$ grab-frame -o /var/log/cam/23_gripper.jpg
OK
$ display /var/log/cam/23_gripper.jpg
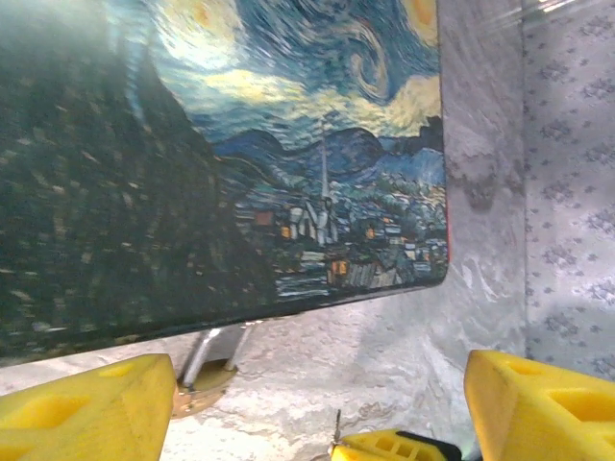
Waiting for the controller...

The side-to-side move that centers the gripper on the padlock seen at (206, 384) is 0.049 m left.
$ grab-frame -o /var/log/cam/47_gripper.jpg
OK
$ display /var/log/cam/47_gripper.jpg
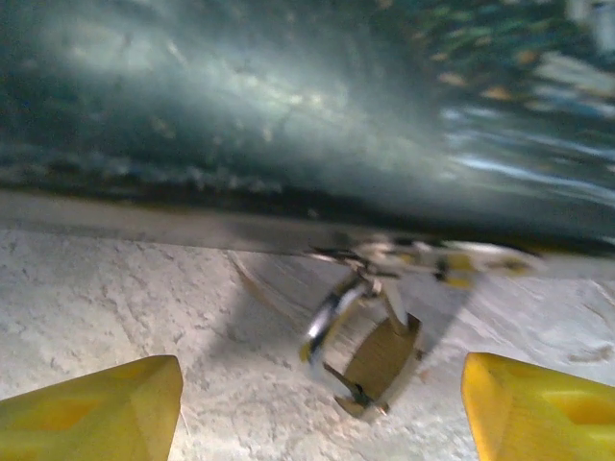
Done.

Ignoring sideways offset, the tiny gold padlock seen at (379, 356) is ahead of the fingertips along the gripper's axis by 0.007 m.
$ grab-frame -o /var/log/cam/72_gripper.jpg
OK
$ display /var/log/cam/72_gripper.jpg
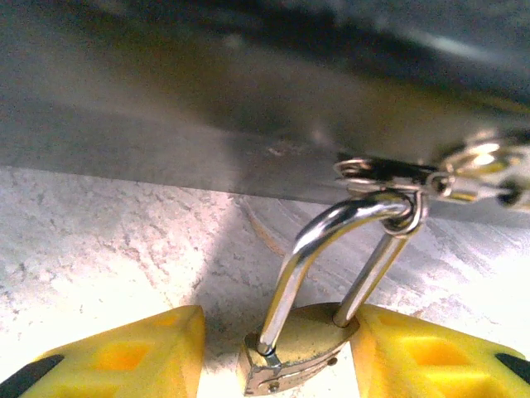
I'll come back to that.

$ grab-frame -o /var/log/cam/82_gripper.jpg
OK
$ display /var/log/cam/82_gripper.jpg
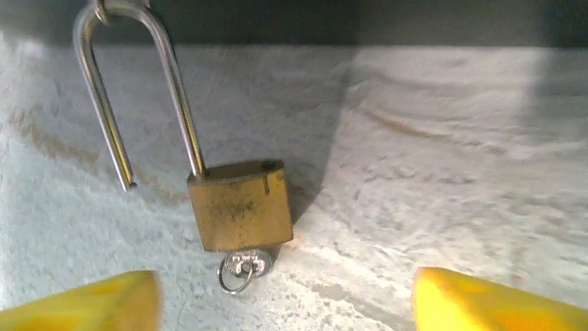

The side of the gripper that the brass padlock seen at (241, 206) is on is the left.
